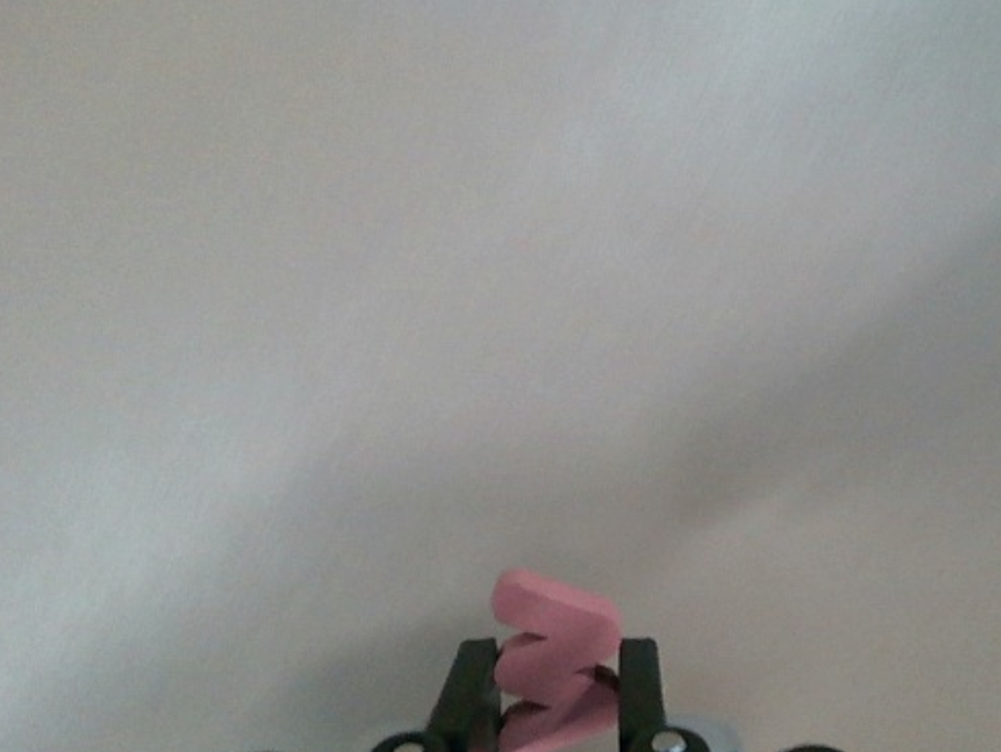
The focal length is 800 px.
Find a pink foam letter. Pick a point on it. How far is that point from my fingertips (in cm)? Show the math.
Where the fingertips would meet: pixel (557, 678), depth ≈ 16.4 cm
Pink foam letter: pixel (555, 666), depth ≈ 14.8 cm
Forward = object depth - fingertip depth = 14.8 - 16.4 = -1.6 cm
Right of the fingertips ≈ 0.1 cm
Down from the fingertips ≈ -0.8 cm
Total distance = √(forward² + right² + down²) = √((-1.6)² + 0.1² + (-0.8)²) = 1.8 cm
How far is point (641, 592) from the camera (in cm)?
24.9
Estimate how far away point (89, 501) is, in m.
0.244
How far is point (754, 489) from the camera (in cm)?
24.5
